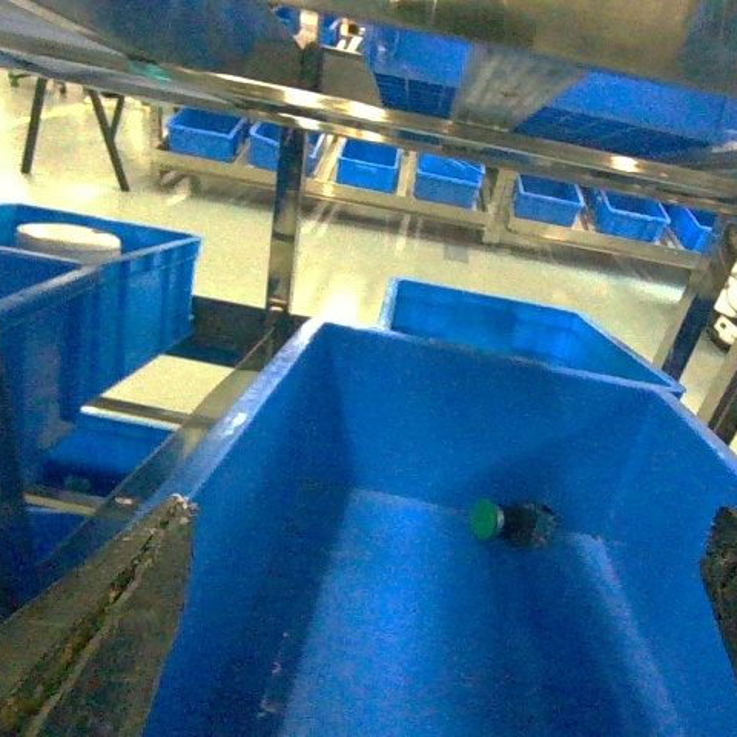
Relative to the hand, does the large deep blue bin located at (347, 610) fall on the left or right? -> left
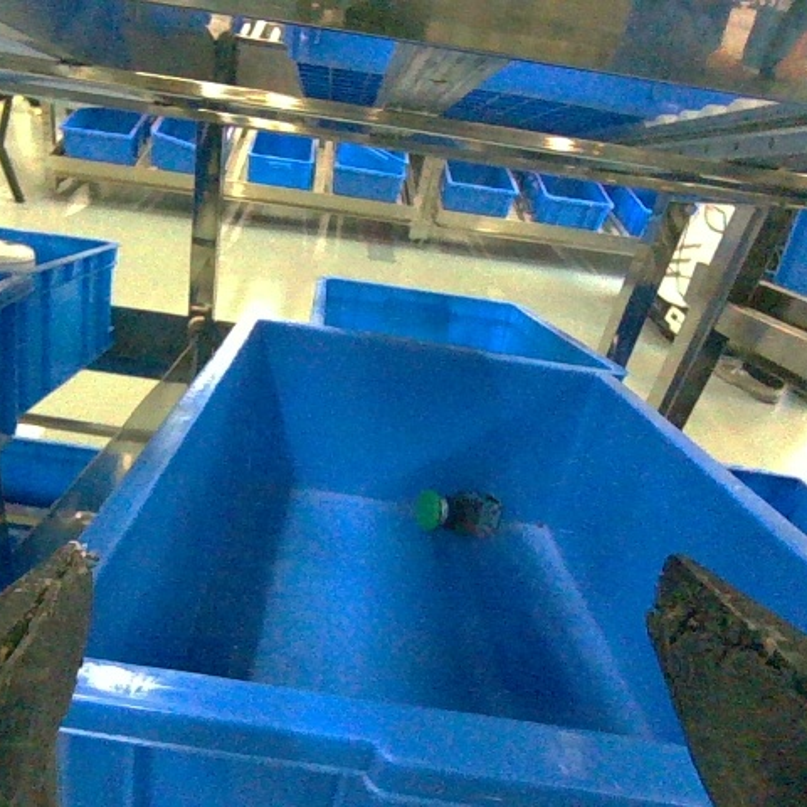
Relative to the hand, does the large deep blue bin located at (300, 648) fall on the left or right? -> left
